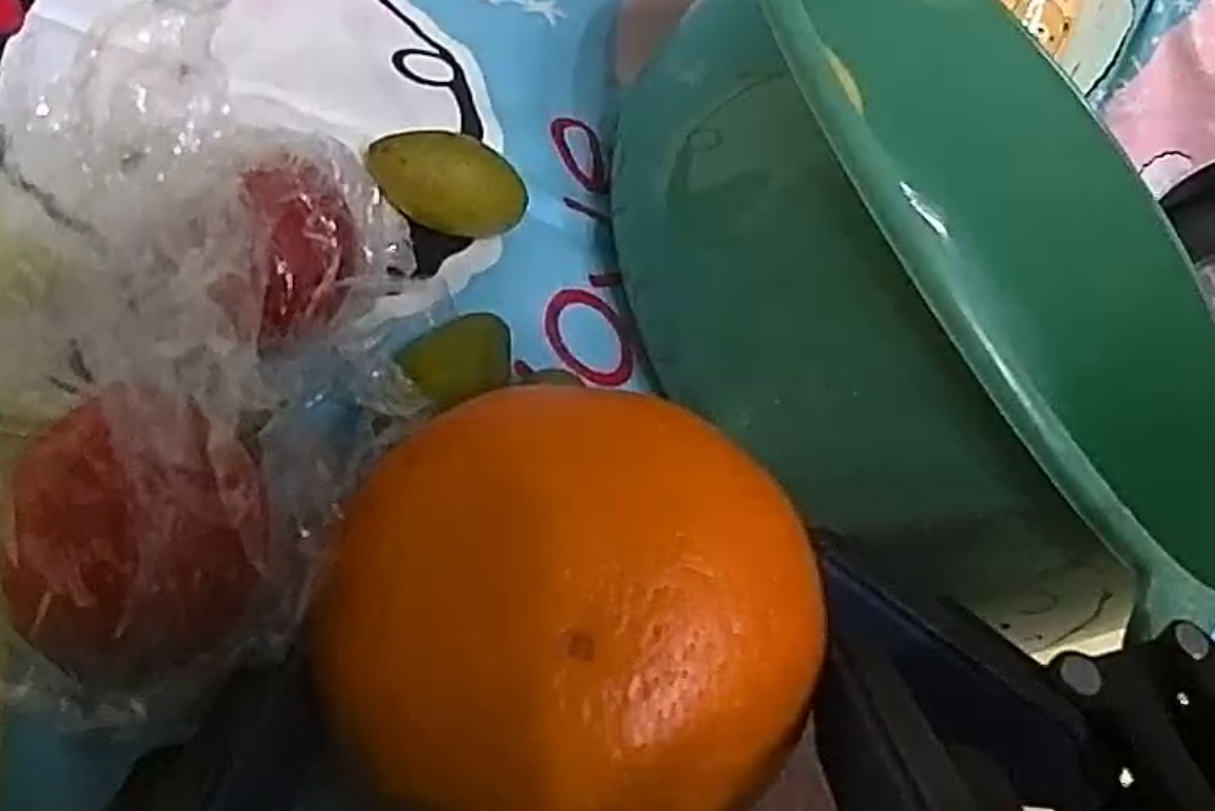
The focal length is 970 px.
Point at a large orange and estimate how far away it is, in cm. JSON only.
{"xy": [572, 602], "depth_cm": 9.9}
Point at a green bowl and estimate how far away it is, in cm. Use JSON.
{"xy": [894, 260], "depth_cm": 13.9}
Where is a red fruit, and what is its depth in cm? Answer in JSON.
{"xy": [134, 515], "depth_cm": 9.5}
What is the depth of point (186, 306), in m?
0.12
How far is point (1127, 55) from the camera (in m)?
0.58
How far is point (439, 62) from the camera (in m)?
0.20
